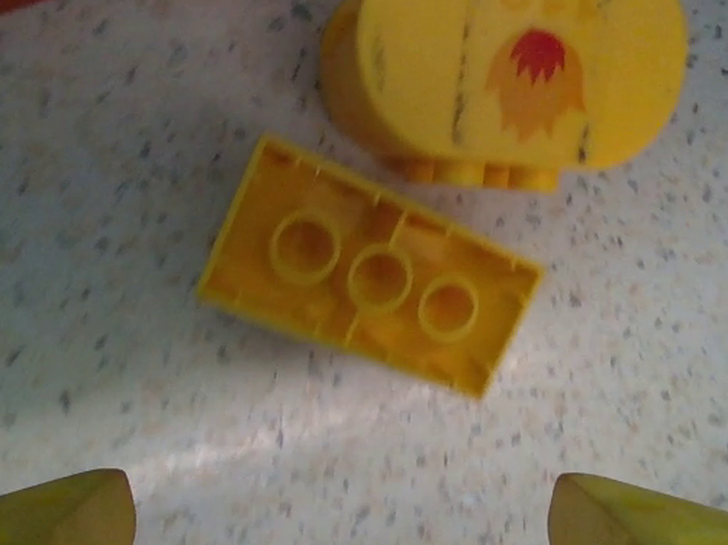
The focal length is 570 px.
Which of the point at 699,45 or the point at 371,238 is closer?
the point at 371,238

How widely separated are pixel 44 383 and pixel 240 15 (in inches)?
3.43

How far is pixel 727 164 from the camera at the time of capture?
0.506 ft

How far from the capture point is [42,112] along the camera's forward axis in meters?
0.11

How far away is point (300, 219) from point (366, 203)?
13 mm

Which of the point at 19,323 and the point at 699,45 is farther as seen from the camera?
the point at 699,45

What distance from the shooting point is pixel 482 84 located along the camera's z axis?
9.8 centimetres

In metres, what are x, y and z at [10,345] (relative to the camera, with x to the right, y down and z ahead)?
(-0.074, 0.015, 0.112)

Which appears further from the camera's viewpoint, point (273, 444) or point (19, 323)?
point (273, 444)

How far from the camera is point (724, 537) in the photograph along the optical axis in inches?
2.74

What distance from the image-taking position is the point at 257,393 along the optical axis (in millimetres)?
129

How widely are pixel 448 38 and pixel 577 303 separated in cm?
8.3

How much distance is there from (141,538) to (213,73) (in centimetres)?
10.7

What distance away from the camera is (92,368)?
0.12 metres

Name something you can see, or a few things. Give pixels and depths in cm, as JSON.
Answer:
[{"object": "speckled table", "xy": [73, 370], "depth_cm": 11.7}, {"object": "glossy yellow brick", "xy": [369, 283], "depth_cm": 11.1}]

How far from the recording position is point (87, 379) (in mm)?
118

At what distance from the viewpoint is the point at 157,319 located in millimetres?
120

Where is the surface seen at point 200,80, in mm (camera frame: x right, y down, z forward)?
(-33, -39, 114)
